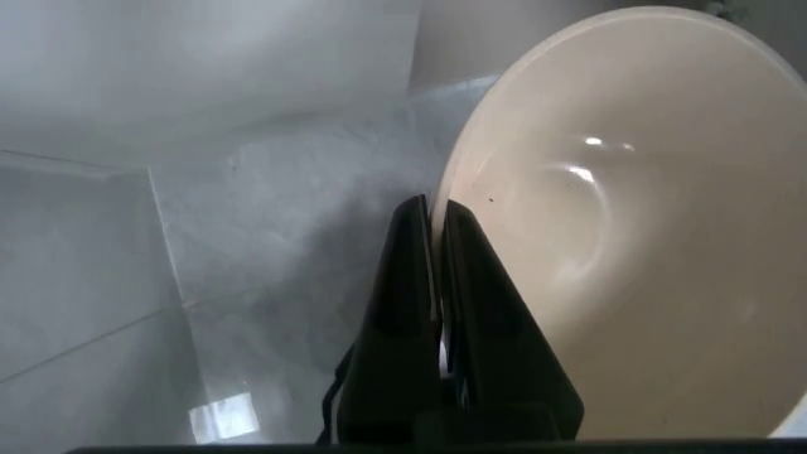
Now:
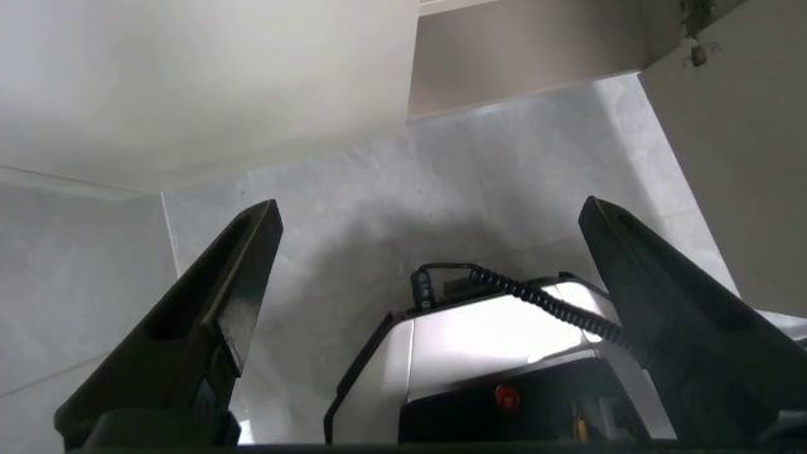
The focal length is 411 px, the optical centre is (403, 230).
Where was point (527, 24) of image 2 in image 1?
out of view
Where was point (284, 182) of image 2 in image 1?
[279, 156]
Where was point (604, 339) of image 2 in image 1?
hidden
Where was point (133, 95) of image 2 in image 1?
[104, 65]
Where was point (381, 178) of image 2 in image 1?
[379, 152]
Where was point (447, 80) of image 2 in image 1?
[449, 47]
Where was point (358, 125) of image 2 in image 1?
[355, 97]
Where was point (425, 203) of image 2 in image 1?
[425, 179]
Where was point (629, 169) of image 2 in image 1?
hidden
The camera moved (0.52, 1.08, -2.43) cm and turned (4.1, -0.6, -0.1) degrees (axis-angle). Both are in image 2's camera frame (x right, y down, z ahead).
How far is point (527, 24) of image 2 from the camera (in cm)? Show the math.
In image 1: out of view, so can't triangulate
Estimated depth ≈ 58.4 cm
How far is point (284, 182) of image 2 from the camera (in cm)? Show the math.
In image 1: (279, 156)
Lens distortion: small
Corrected for the turn = (279, 156) rotated by (-4.1, 0.6, 0.1) degrees = (285, 186)
Parallax in y = 186 - 182 = 4 px, too small to triangulate
Estimated depth ≈ 71.4 cm
